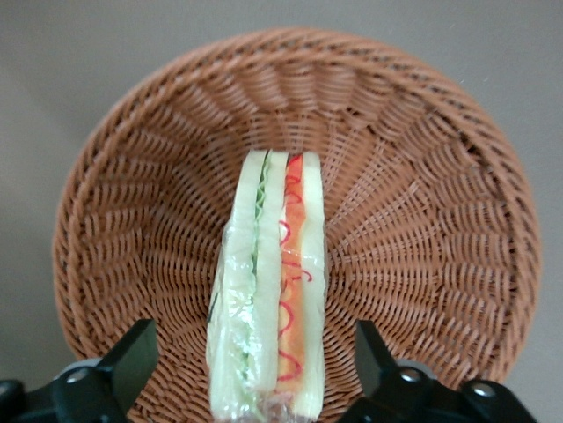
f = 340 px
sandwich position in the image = 268,291
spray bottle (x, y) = Not in view.
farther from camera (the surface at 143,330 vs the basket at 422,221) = The basket at 422,221.
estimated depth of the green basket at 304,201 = Green basket not found.
